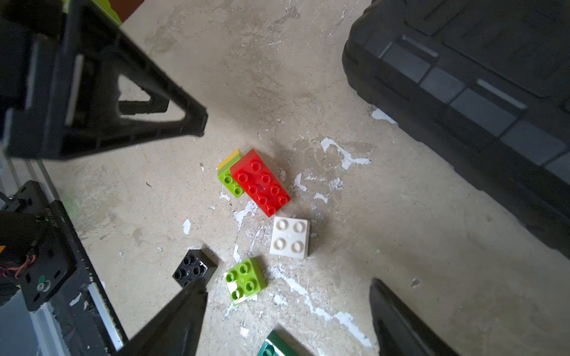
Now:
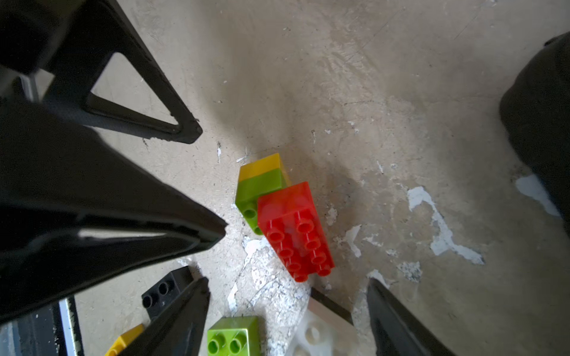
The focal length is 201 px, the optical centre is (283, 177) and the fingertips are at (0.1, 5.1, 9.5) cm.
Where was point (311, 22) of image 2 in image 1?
[239, 75]
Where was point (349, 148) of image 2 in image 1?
[281, 133]
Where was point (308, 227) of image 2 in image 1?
[257, 165]
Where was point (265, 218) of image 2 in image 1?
[234, 172]
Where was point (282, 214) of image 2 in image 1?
[242, 165]
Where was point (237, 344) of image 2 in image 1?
[244, 268]
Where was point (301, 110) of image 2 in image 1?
[247, 124]
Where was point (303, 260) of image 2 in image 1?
[268, 196]
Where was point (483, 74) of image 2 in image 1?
[338, 69]
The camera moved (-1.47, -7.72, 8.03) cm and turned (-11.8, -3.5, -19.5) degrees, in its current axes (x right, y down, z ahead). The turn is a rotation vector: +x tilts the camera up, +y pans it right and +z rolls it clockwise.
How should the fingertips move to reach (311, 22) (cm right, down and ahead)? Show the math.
In image 1: (239, 75)
Lens distortion: small, but non-square pixels can throw off triangulation
Depth ~ 19.3 cm
Right of the camera ~ 2.7 cm
Down from the camera ~ -13.9 cm
From the fingertips = (right, down, depth) - fingertips = (2.7, -13.9, 19.3) - (0.1, 5.1, 9.5) = (2.6, -19.0, 9.8) cm
Between the fingers? no
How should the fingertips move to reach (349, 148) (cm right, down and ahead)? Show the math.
In image 1: (281, 133)
Lens distortion: small
Without the rotation = (281, 133) rotated by (11.8, 3.5, 19.5) degrees = (317, 92)
Shift in y = 92 - 148 = -56 px
Pixels from centre = 92 - 177 = -85 px
Depth = (focal length * move down - pixels from centre * move ahead) / shift = (201 * (-7.72) - (-85) * 8.03) / (-56) = (-1551.72 - (-682.55)) / (-56) = -869.17 / (-56) = 15.5 cm
Right of the camera = (x - centre x) * depth / focal length = (349 - 283) * 15.5 / 201 = 5.1 cm
Down from the camera = (y - centre y) * depth / focal length = (148 - 177) * 15.5 / 201 = -2.2 cm
From the fingertips = (right, down, depth) - fingertips = (5.1, -2.2, 15.5) - (0.1, 5.1, 9.5) = (5.0, -7.3, 6.0) cm
Between the fingers? no
